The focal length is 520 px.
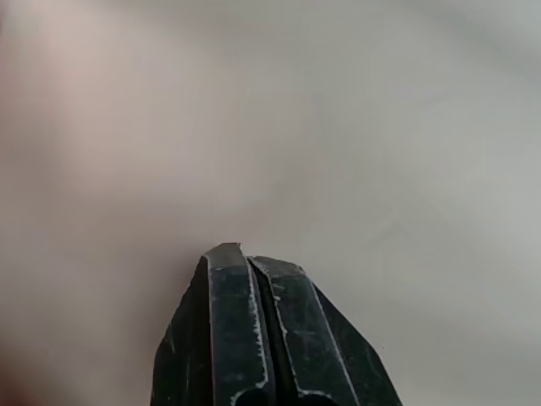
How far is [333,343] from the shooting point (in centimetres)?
7.0

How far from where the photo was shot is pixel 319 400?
62 mm

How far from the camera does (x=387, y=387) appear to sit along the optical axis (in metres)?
0.066

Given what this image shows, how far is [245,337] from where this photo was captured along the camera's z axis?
6.8cm

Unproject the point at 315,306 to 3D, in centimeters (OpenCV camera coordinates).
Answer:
(0.7, 1.5, 7.6)

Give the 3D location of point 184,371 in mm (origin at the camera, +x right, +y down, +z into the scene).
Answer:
(-11, 22, 65)

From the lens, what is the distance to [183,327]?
0.072m

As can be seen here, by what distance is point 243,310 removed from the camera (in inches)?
2.85

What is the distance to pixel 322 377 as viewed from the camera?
0.212ft

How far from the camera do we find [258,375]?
0.062 m

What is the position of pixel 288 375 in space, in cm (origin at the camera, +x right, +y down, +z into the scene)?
(0.2, 2.2, 6.5)

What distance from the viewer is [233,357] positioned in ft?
0.212
